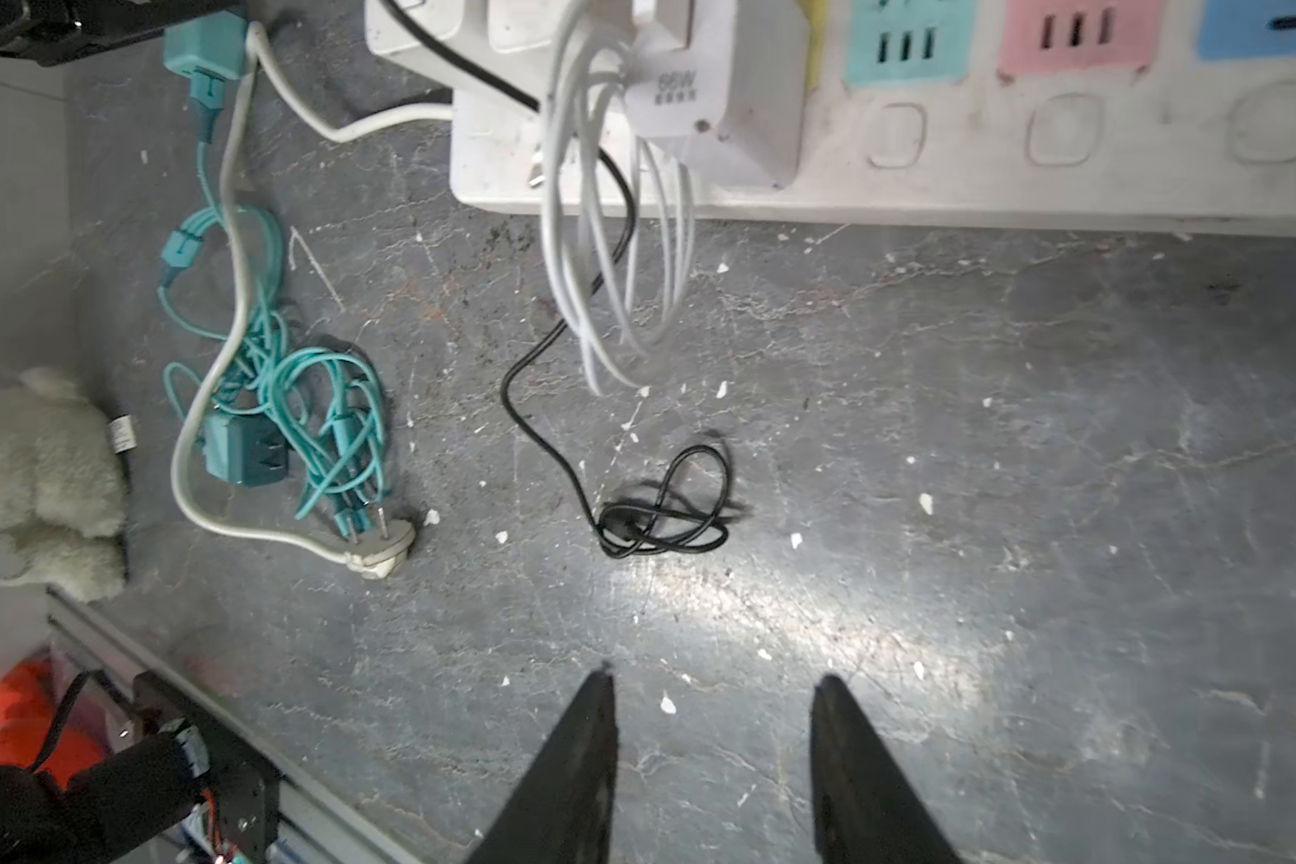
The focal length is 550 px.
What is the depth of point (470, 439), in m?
0.286
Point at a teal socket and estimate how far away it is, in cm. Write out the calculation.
Position in the image: (911, 12)
Edges: (852, 6), (974, 19)
Size in the image = sqrt((974 - 852)^2 + (19 - 6)^2) = 123 px
Real size ≈ 3.4 cm
Distance from the camera = focal length * real size / size in the image = 550 * 3.4 / 123 = 15.2 cm
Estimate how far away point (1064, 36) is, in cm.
14.1
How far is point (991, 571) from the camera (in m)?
0.184
